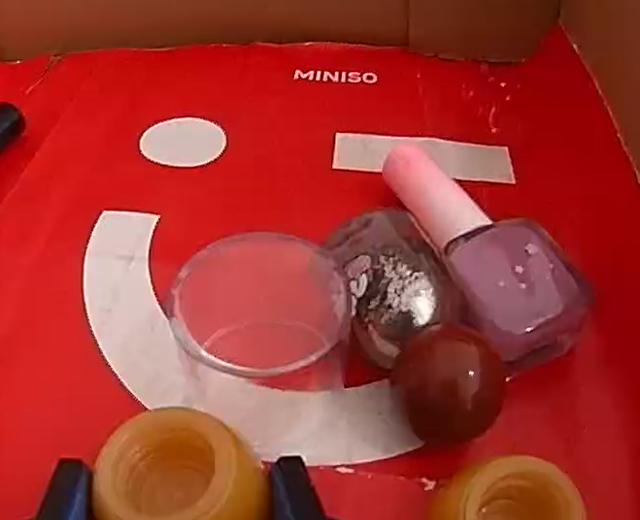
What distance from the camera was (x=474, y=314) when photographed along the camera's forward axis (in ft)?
0.453

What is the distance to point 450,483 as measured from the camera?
117 mm

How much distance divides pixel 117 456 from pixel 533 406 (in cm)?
10.1

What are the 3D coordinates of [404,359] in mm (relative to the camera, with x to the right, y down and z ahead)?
(19, 21, 130)

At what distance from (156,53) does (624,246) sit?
8.52 inches

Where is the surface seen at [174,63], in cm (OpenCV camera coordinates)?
(-6.3, -9.2, 25.9)

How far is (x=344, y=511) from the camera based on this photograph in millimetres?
124

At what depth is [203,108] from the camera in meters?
0.233

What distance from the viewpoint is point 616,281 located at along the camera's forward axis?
0.157 metres

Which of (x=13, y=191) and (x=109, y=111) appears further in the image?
(x=109, y=111)

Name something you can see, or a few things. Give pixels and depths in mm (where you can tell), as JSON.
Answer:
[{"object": "dark red ball", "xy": [449, 380], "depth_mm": 124}, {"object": "glittery lid", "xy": [390, 283], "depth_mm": 135}, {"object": "clear glass dish", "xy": [259, 307]}, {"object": "lilac nail polish bottle", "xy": [515, 283], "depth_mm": 144}, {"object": "red printed sheet", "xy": [254, 107], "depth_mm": 234}, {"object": "amber round cup", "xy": [181, 494], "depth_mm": 105}]

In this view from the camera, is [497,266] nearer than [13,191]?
Yes

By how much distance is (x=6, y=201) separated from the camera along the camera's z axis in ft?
0.633

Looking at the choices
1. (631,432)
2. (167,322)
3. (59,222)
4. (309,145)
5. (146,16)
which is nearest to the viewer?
(631,432)

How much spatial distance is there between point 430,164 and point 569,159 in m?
0.059

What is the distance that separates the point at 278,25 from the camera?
25.8cm

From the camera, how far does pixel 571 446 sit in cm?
13.4

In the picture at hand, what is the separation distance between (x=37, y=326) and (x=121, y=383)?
0.034 m
